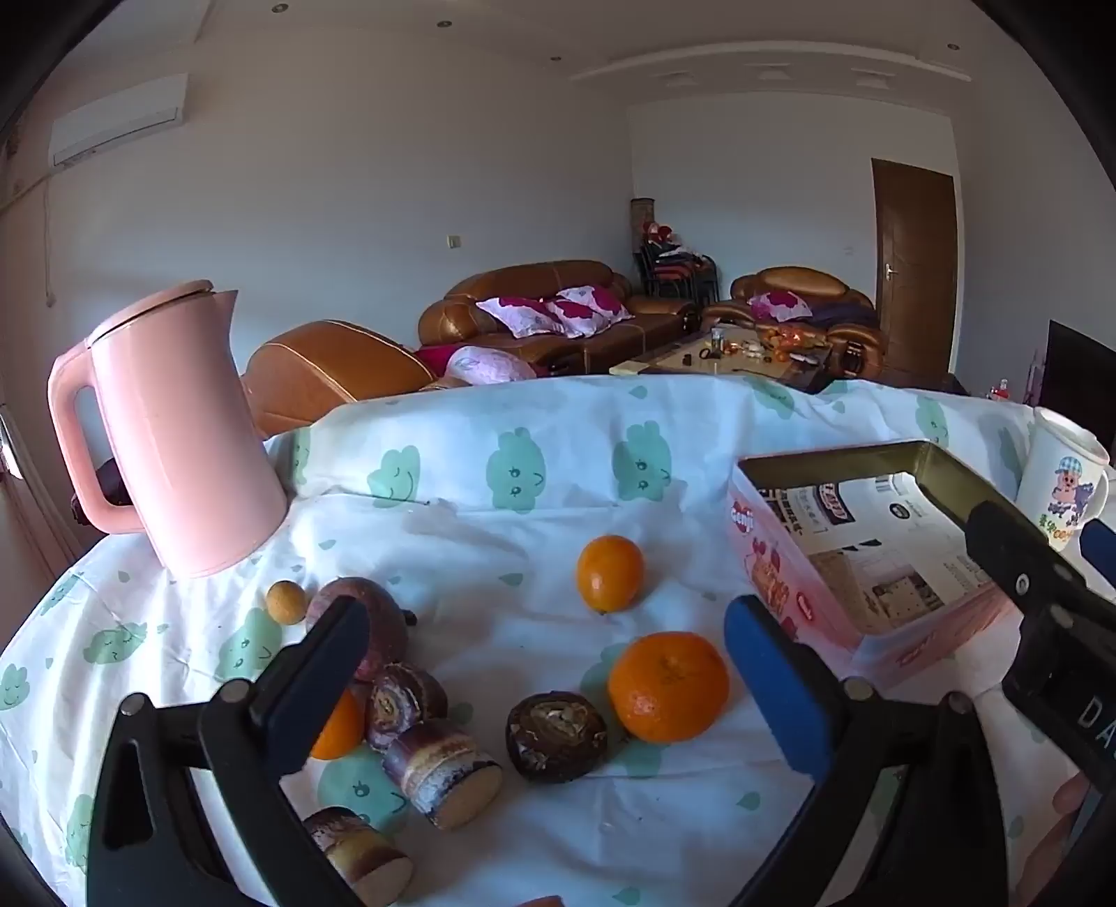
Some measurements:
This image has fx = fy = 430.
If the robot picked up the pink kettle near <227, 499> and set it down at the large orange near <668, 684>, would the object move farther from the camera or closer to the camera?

closer

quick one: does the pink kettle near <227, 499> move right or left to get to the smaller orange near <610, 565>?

right

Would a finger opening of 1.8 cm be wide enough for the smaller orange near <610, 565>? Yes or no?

no

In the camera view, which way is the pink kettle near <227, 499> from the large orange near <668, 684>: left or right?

left

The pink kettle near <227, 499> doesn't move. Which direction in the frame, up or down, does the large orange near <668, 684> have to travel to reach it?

up

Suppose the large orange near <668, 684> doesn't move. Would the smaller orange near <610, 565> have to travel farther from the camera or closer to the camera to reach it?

closer

